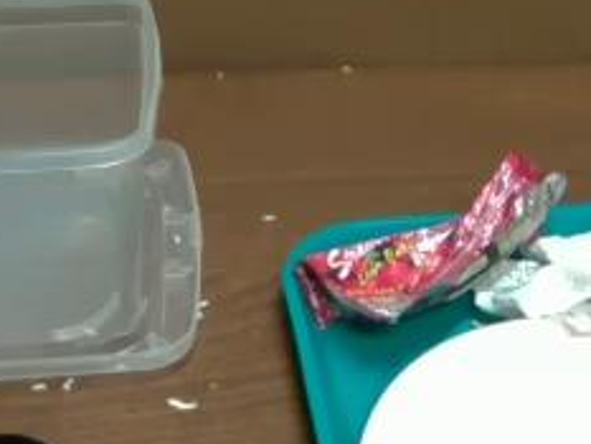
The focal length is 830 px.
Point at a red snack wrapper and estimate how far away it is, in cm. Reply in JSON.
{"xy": [374, 280], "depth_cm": 36.5}
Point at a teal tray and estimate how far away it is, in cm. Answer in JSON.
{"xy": [353, 353], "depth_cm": 34.9}
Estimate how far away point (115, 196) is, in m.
0.321
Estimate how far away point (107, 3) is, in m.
0.416
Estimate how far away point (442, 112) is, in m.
0.552
